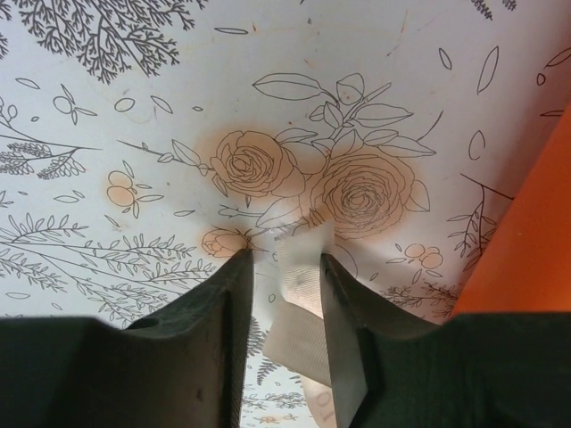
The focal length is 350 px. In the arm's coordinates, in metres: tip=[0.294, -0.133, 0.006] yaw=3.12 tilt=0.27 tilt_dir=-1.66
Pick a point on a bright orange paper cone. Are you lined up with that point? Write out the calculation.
Bright orange paper cone: at (522, 274)
Spot straight below the gripper: (285, 257)
Error right in the image ≈ 0.077 m
Error up in the image ≈ 0.020 m, after correcting for the viewing angle (in raw pixels, the point is below the landing spot)
Image right, in the arm's axes = (cos(yaw), sin(yaw)) = (cos(3.12), sin(3.12)) = (-1.000, 0.022)
Image up, in the arm's axes = (-sin(yaw), cos(yaw)) = (-0.022, -1.000)
Move = error right * image right + error up * image up = 0.077 * (-1.000, 0.022) + 0.020 * (-0.022, -1.000) = (-0.077, -0.018) m
Target = tip + move = (0.294, -0.133) + (-0.077, -0.018) = (0.217, -0.151) m
Distance to move = sqrt((-0.077)^2 + (-0.018)^2) = 0.079 m
Lined up (within 0.02 m)? 0.079 >= 0.02, so no
